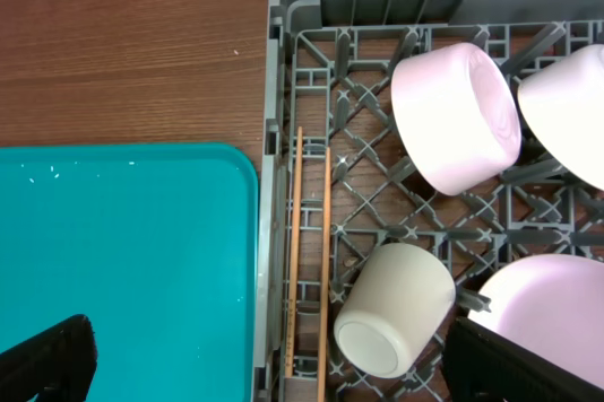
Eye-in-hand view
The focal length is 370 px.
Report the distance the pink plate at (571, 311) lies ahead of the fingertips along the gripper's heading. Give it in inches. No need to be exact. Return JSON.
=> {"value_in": 5}
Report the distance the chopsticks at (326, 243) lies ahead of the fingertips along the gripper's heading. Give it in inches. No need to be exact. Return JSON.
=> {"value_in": 9}
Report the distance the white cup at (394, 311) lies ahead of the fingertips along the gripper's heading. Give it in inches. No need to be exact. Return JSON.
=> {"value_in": 5}
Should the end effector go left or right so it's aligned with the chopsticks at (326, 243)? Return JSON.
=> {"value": "right"}
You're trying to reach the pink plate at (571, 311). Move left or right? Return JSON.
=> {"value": "right"}
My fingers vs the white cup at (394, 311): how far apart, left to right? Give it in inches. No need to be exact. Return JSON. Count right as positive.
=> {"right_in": 3}
